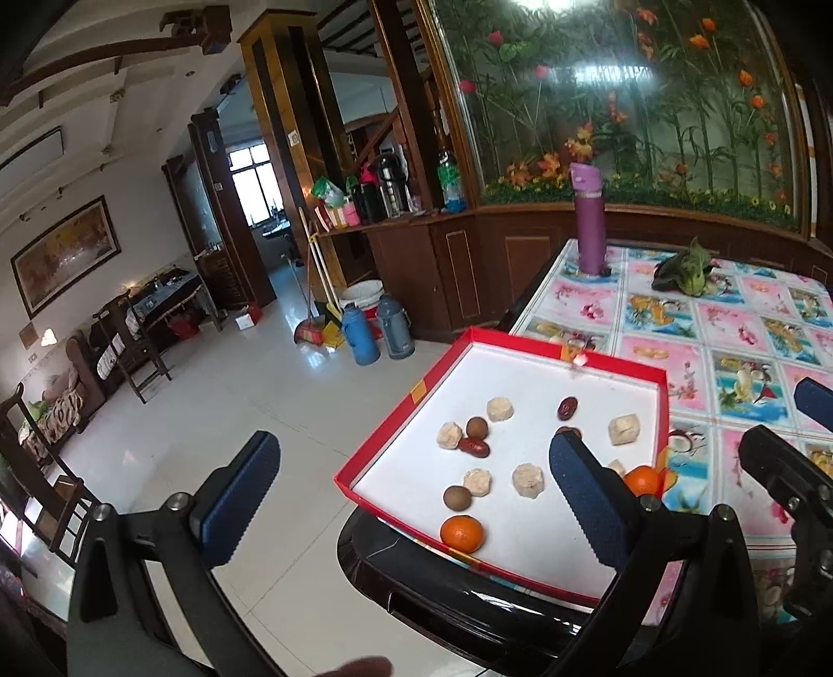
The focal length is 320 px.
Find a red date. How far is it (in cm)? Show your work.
Pixel: (469, 445)
Endpoints: (459, 440), (490, 452)
Size in the image = √((490 - 459)² + (452 - 440)²) = 33 px
Actual size ≈ 3.1 cm
Distance = focal length × actual size / size in the image = 320 × 3.1 / 33 = 30.1 cm
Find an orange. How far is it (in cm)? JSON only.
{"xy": [461, 532], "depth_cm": 19.7}
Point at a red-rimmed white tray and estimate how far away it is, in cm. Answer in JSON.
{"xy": [397, 476], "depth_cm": 28.2}
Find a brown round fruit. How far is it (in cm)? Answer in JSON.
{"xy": [455, 497], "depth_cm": 23.7}
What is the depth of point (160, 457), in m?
1.485
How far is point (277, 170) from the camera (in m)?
1.906
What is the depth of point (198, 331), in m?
3.377
